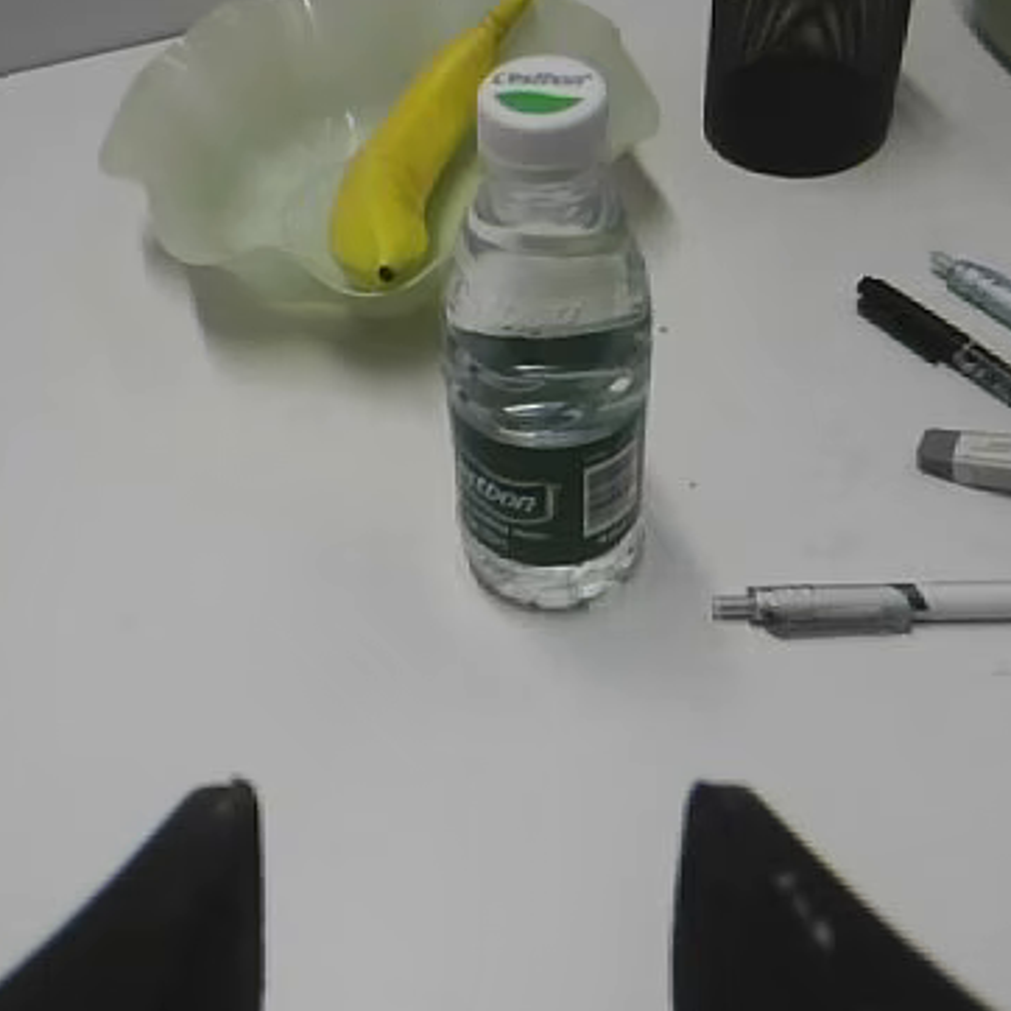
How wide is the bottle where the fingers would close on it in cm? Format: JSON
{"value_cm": 5.4}
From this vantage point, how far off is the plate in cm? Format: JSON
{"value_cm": 57.2}
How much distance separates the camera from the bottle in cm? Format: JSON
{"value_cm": 35.7}
